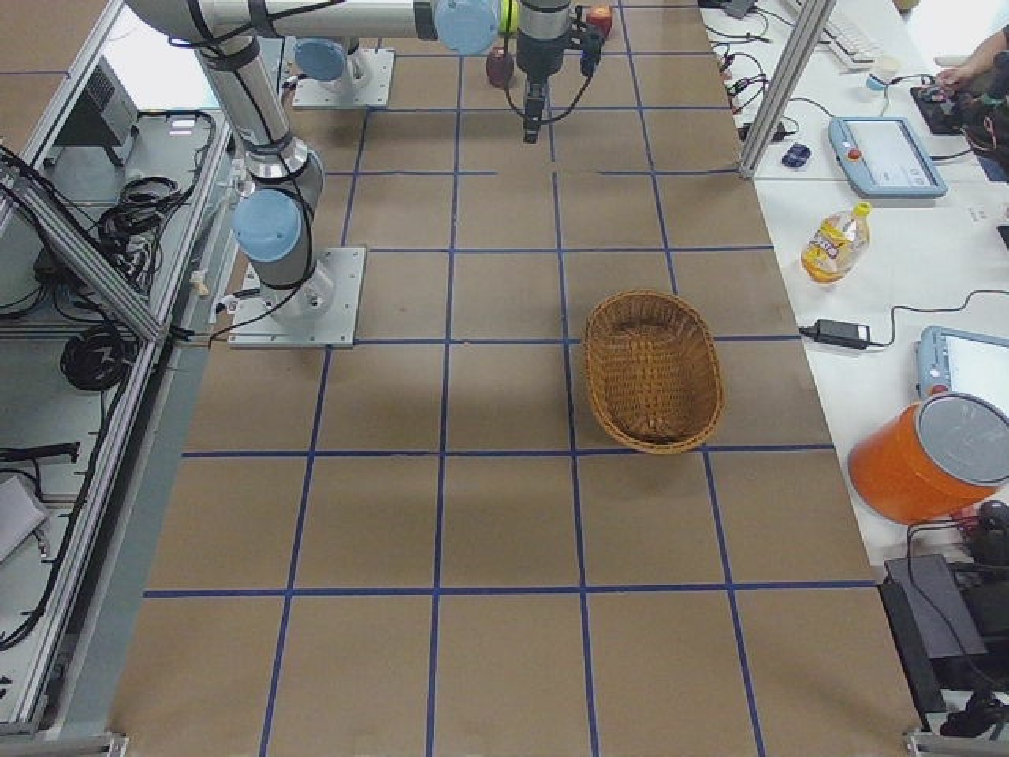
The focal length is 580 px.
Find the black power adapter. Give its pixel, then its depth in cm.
(852, 335), 125.2 cm
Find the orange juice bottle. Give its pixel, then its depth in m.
(837, 240), 1.264 m
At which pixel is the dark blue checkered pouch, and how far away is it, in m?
(796, 155), 1.521 m
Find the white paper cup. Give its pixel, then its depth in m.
(883, 70), 1.627 m
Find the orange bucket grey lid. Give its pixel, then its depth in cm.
(937, 456), 91.7 cm
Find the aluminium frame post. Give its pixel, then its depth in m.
(809, 32), 1.097 m
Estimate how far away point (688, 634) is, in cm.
91.1
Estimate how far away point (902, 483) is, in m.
0.974
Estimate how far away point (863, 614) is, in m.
0.920
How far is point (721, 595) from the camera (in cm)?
93.9
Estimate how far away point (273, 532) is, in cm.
99.5
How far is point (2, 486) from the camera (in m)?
1.648
